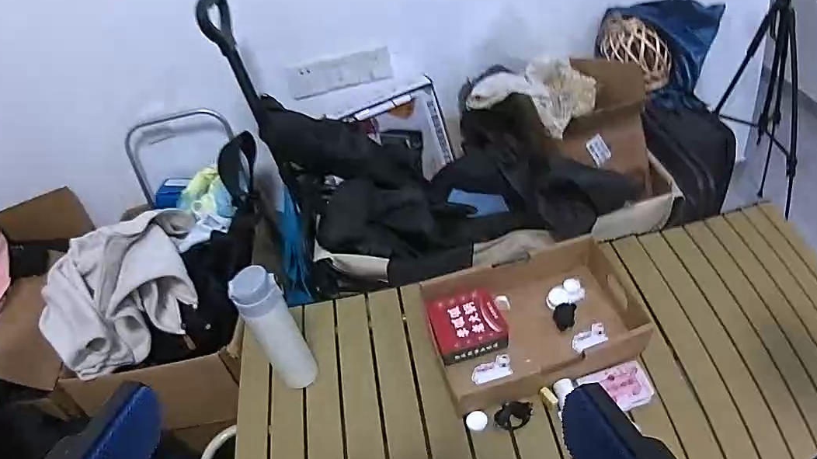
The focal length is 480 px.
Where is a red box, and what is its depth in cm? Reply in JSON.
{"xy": [468, 326], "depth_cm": 69.3}
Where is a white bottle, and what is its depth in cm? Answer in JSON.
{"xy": [256, 297], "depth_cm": 58.3}
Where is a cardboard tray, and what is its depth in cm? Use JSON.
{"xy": [606, 294], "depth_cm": 70.7}
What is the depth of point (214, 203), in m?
0.943
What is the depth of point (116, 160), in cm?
113.3
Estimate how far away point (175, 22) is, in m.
0.942
